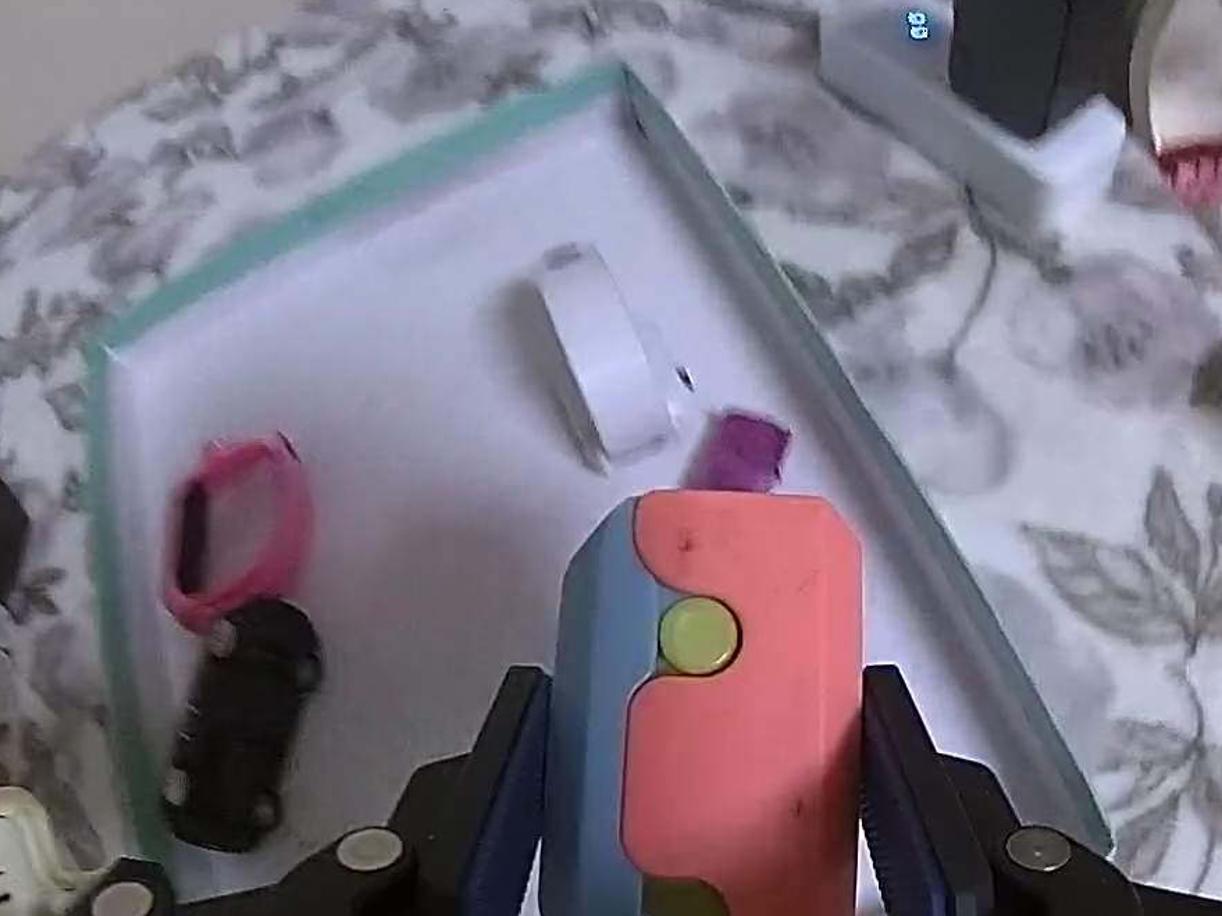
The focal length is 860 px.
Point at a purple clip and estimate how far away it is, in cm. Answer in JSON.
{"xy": [748, 448], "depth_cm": 22.7}
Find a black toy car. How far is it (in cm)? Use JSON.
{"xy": [248, 730], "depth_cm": 20.2}
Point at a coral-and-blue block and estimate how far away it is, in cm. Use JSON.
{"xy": [727, 737], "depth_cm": 10.3}
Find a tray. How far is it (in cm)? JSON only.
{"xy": [387, 209], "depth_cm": 28.8}
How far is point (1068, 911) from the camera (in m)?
0.067
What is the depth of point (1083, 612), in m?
0.209
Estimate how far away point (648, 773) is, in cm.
10.2
